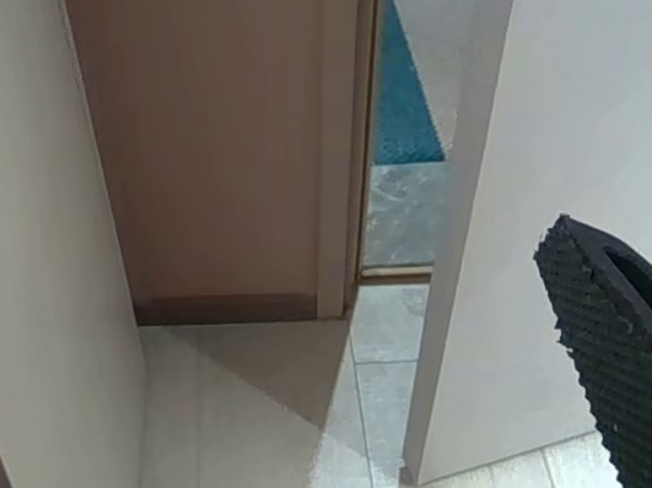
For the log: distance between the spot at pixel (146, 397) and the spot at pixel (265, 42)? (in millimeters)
That's roughly 428 mm.
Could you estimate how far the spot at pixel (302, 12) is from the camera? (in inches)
Looks like 33 in.
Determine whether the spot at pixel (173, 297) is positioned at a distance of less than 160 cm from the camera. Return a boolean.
True
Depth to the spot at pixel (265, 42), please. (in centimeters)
It's 86 cm away.
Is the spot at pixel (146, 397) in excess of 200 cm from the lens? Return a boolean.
False
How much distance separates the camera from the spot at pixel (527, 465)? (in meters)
Looks like 0.88 m.
